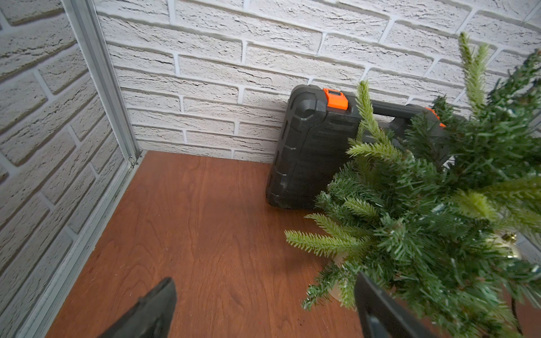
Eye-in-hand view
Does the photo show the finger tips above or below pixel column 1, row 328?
above
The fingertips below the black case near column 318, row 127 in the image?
yes
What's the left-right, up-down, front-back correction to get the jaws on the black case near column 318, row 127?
right 9.0 centimeters, up 0.8 centimeters and forward 26.2 centimeters
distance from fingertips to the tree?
22.3 centimeters
